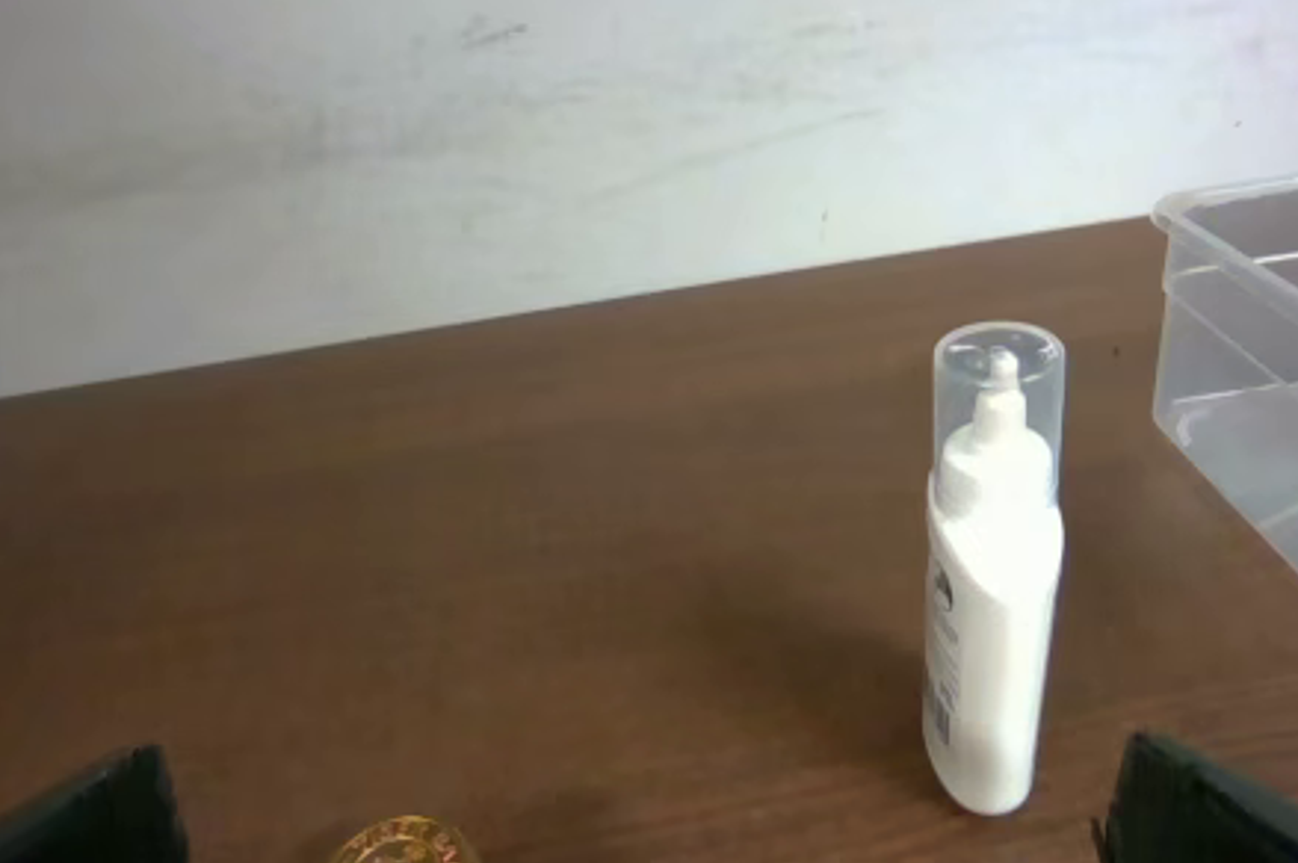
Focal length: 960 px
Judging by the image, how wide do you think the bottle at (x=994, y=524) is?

About 3 cm, judging by the image.

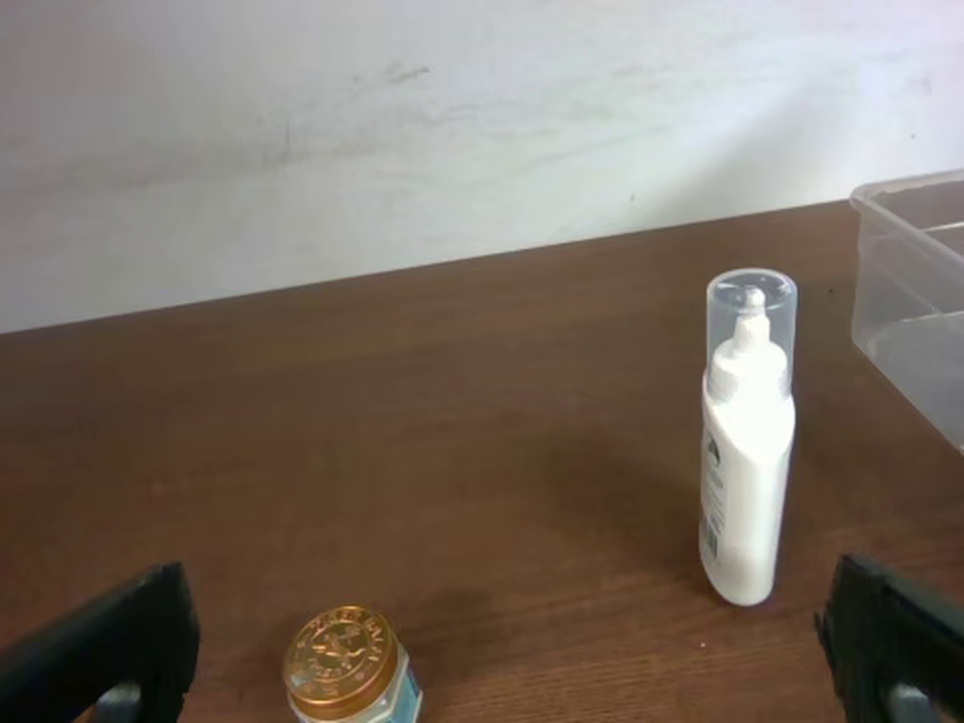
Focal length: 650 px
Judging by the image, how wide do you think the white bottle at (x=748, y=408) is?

About 3 cm, judging by the image.

